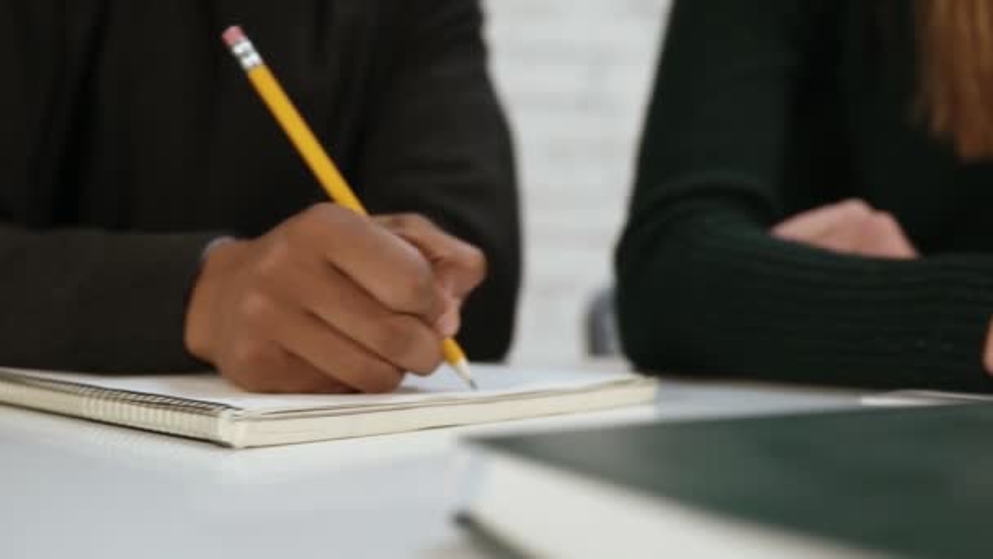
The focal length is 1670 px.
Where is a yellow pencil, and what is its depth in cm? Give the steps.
Location: (314, 154)
Edges: (229, 30), (474, 386)
Size in the image = √((474 − 229)² + (386 − 30)²) = 432 px
Actual size ≈ 18.0 cm
Distance from the camera = focal length × actual size / size in the image = 1670 × 18.0 / 432 = 69.6 cm
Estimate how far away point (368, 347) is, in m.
0.645
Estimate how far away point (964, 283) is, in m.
0.762
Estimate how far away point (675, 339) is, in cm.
88.9
